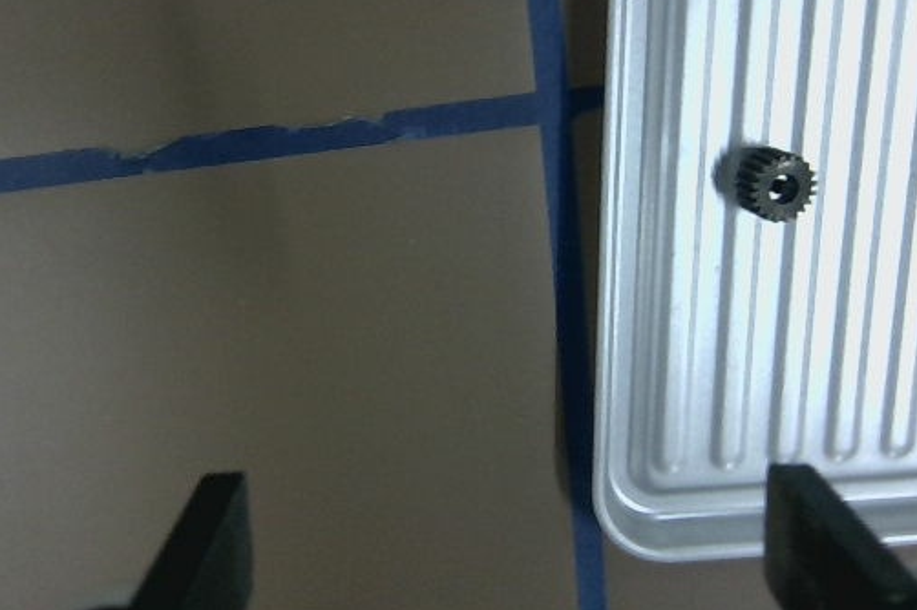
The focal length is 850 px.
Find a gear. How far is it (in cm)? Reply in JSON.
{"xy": [773, 179], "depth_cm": 25.3}
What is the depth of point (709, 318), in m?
0.274
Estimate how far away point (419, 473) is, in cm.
28.1
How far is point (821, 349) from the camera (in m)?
0.279
